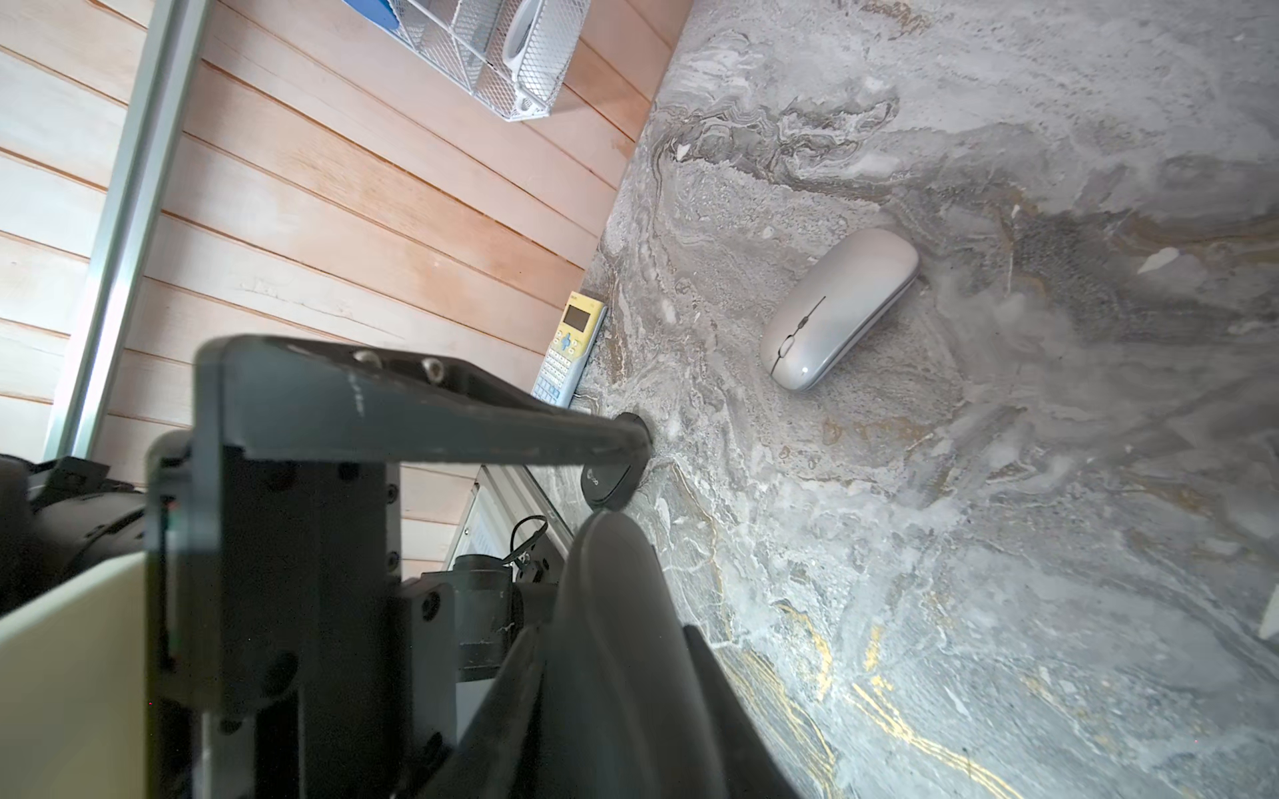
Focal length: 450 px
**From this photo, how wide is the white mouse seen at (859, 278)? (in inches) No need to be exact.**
My estimate is 2 inches.

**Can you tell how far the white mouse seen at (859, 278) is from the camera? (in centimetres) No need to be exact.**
I'd say 28 centimetres.

